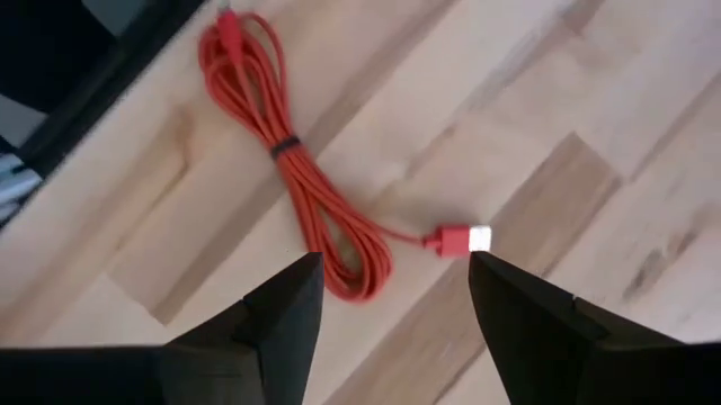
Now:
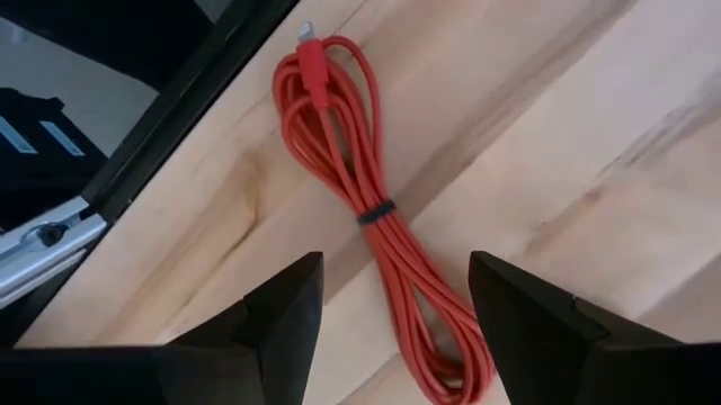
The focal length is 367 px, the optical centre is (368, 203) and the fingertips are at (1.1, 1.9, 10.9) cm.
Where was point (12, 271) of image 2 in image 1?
out of view
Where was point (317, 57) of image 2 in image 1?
[232, 24]
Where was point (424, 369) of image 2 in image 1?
[331, 274]
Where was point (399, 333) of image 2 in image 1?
[309, 248]
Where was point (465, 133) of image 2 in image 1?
[353, 88]
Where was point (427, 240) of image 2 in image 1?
[330, 173]
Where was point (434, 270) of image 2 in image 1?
[337, 193]
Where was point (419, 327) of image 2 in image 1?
[327, 244]
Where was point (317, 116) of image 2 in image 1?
[234, 70]
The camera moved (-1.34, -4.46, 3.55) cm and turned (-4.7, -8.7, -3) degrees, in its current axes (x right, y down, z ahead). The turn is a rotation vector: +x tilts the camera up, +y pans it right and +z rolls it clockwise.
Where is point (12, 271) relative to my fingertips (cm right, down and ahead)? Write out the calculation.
Same point in image 1: out of view, so can't triangulate
Estimated depth ≈ 14.7 cm
Right of the camera ≈ -14.4 cm
Down from the camera ≈ 2.8 cm
From the fingertips = (right, down, depth) − fingertips = (-14.4, 2.8, 14.7) − (1.1, 1.9, 10.9) = (-15.5, 0.9, 3.8) cm
Between the fingers? no
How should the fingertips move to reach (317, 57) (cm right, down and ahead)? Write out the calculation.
Same point in image 1: (232, 24)
Lens distortion: small
Without the rotation = (232, 24) rotated by (4.7, 8.7, 3) degrees = (298, -12)
Parallax in y = -12 − 57 = -69 px
Pixels from centre = -12 − 203 = -215 px
Depth = (focal length × move down − pixels from centre × move ahead) / parallax = (367 × (-4.46) − (-215) × 3.55) / (-69) = (-1636.82 − (-763.25)) / (-69) = -873.57 / (-69) = 12.7 cm
Right of the camera = (x − centre x) × depth / focal length = (317 − 368) × 12.7 / 367 = -1.8 cm
Down from the camera = (y − centre y) × depth / focal length = (57 − 203) × 12.7 / 367 = -5.1 cm
From the fingertips = (right, down, depth) − fingertips = (-1.8, -5.1, 12.7) − (1.1, 1.9, 10.9) = (-2.9, -7.0, 1.8) cm
Between the fingers? no
